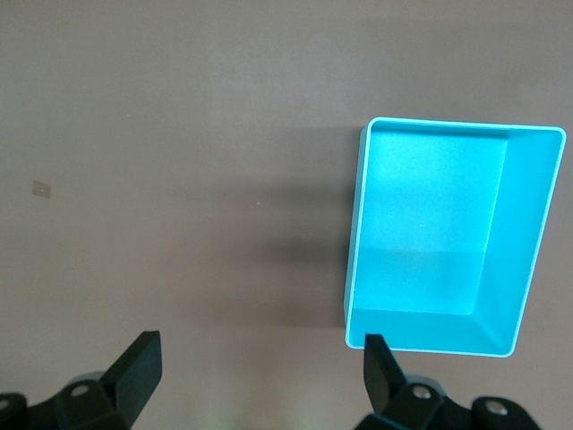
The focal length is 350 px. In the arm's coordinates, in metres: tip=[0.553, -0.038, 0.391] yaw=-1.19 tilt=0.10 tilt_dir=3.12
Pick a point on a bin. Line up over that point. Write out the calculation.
Bin: at (431, 206)
Where the gripper would land: (289, 201)
Error right in the picture ≈ 0.222 m
Error up in the picture ≈ -0.009 m
Picture right, in the arm's axes = (cos(yaw), sin(yaw)) = (cos(-1.19), sin(-1.19)) = (0.372, -0.928)
Picture up, in the arm's axes = (-sin(yaw), cos(yaw)) = (0.928, 0.372)
Move = error right × picture right + error up × picture up = 0.222 × (0.372, -0.928) + (-0.009) × (0.928, 0.372) = (0.074, -0.209) m
Target = tip + move = (0.553, -0.038) + (0.074, -0.209) = (0.627, -0.247) m
Length of the move = √(0.074² + (-0.209)²) = 0.222 m
Already lined up (within 0.02 m)? 0.222 ≥ 0.02, so no
